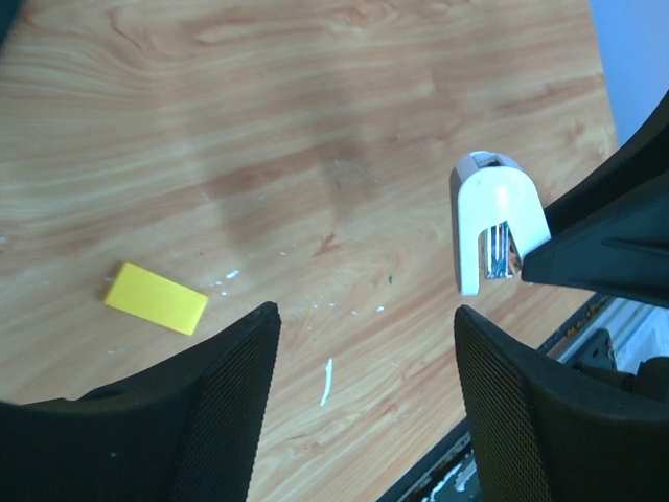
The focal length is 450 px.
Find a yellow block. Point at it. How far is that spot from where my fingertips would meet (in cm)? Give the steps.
Where the fingertips would meet: at (364, 312), depth ≈ 14.9 cm
Yellow block: at (144, 295), depth ≈ 24.7 cm
Forward = object depth - fingertip depth = 24.7 - 14.9 = 9.8 cm
Right of the fingertips ≈ -12.1 cm
Down from the fingertips ≈ 0.3 cm
Distance = √(forward² + right² + down²) = √(9.8² + (-12.1)² + 0.3²) = 15.6 cm
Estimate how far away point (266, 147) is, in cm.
30.6
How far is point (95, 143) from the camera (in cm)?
24.4
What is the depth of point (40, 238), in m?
0.228
